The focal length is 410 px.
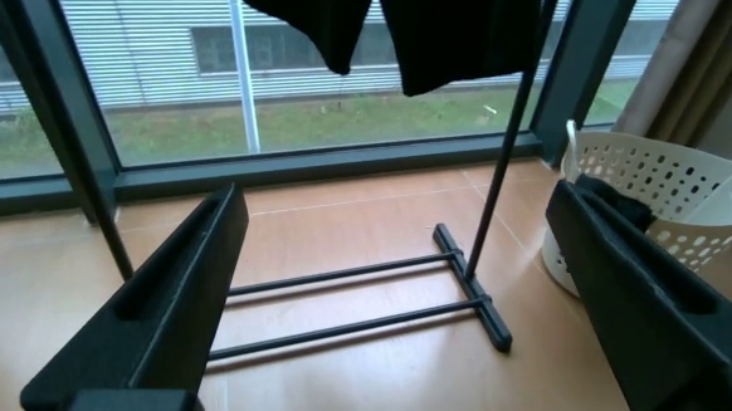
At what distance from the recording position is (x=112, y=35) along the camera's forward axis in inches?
41.70

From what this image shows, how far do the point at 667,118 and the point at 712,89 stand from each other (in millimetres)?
147

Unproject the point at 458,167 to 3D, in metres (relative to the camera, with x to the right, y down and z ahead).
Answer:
(0.335, -0.137, 1.495)

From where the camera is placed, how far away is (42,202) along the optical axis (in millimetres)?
1177

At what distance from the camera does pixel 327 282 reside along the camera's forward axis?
3.449 feet

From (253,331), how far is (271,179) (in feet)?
1.81

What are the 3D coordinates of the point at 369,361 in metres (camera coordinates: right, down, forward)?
(0.006, 0.337, 0.882)

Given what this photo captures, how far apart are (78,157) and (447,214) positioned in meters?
0.97

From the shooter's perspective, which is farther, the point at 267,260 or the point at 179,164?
the point at 179,164

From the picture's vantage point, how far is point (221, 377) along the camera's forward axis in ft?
2.73

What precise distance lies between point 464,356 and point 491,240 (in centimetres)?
41.4

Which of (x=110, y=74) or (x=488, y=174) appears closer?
(x=110, y=74)

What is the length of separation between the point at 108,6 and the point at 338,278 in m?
0.88

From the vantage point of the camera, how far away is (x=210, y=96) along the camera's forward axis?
121.9 cm

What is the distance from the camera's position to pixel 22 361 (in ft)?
2.78

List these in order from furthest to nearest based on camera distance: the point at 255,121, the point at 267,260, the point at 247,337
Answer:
the point at 255,121 → the point at 267,260 → the point at 247,337

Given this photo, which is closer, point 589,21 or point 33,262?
point 33,262

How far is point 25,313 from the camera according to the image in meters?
0.94

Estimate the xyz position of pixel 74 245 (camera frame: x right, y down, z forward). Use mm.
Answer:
(-777, 107, 1093)

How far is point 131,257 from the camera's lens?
1.07 m

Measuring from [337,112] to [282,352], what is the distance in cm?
78.4

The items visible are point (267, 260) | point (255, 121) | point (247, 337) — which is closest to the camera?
point (247, 337)

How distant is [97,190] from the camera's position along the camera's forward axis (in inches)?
25.58
